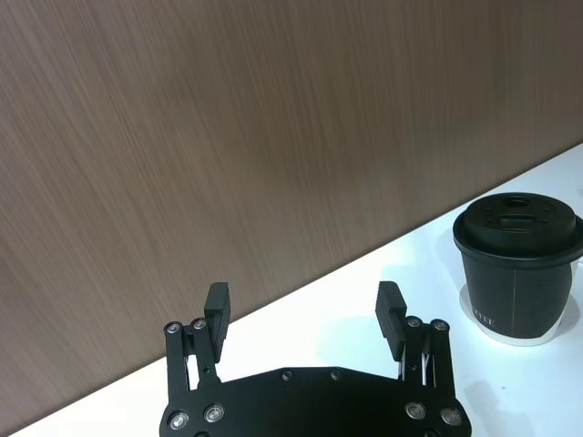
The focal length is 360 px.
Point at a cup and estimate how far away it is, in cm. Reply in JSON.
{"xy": [520, 264], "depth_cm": 24.2}
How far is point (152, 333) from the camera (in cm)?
38.1
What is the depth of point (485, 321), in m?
0.295
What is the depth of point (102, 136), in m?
0.307
